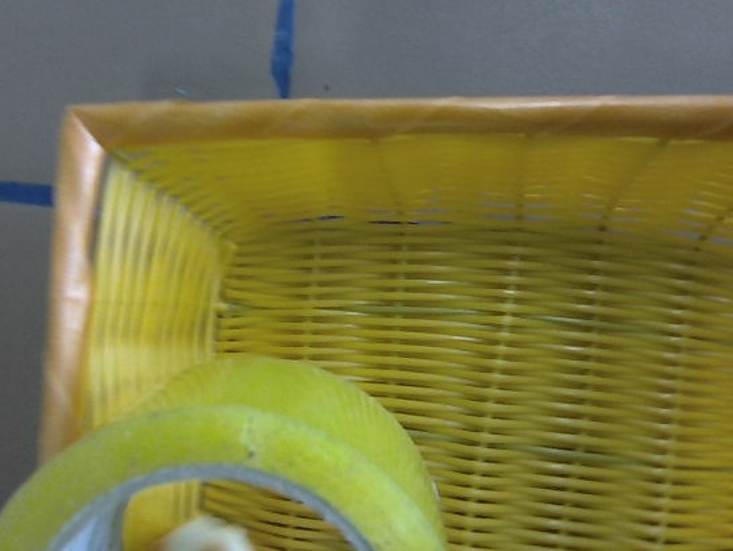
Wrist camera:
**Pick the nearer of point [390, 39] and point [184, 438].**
point [184, 438]

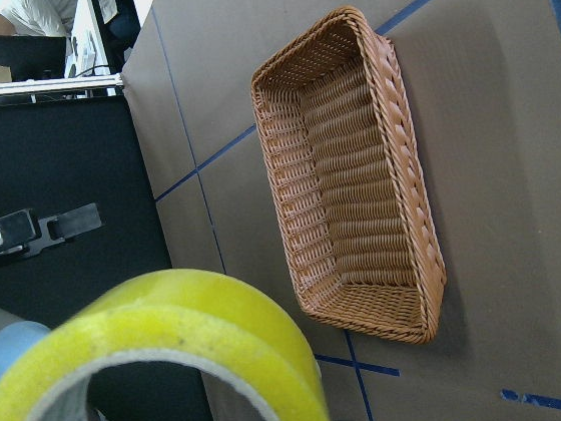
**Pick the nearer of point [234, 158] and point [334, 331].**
point [334, 331]

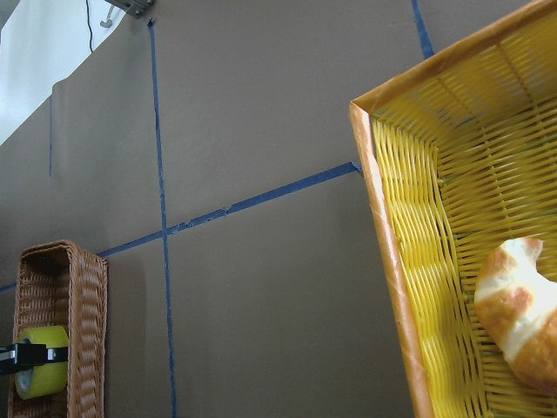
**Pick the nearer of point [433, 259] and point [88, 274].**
point [433, 259]

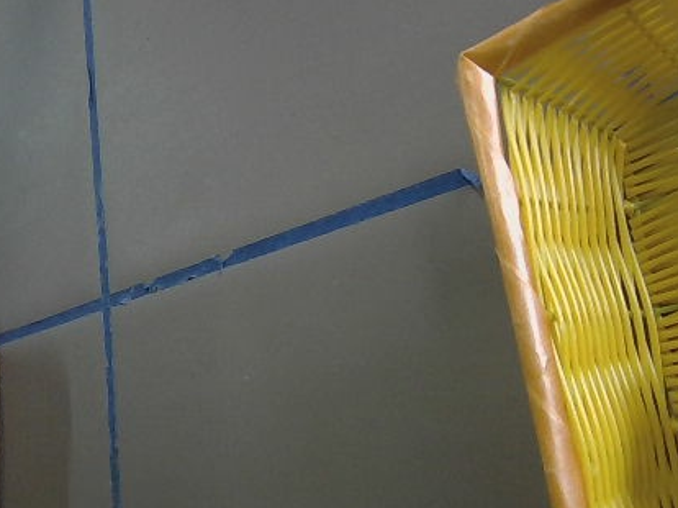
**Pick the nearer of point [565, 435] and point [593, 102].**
point [565, 435]

